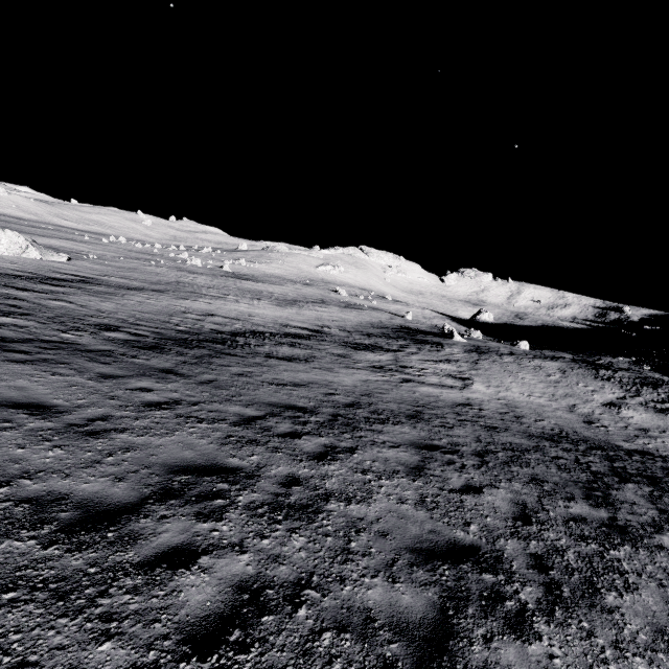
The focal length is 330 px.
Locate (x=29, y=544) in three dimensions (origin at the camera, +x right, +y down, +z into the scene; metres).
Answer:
(-3.30, 2.27, 3.63)

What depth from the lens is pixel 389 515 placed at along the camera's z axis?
558 cm

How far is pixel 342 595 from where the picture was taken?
3.85 m

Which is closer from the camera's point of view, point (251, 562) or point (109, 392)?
point (251, 562)

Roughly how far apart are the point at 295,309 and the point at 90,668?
111 feet

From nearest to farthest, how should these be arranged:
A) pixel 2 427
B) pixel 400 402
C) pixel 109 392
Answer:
pixel 2 427 < pixel 109 392 < pixel 400 402

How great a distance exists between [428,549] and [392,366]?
15401 millimetres

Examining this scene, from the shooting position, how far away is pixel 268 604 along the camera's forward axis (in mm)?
3531

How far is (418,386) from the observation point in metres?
16.6

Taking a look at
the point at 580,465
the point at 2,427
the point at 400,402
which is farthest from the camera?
the point at 400,402

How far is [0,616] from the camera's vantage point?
2.88 meters

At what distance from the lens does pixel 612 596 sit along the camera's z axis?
15.8 ft

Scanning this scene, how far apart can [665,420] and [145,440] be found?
2403cm

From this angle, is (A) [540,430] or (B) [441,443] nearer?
(B) [441,443]

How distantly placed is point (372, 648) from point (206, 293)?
3364 cm

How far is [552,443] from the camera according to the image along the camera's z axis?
11.8m

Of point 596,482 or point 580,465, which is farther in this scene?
point 580,465

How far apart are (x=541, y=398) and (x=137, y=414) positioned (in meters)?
19.7

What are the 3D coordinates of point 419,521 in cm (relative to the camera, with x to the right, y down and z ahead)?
(143, 313, 561)

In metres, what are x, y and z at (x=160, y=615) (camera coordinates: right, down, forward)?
(-1.66, 2.67, 3.19)

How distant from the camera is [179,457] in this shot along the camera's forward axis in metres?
5.96

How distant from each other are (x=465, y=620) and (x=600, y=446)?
41.2 feet

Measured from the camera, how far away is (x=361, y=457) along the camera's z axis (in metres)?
7.54
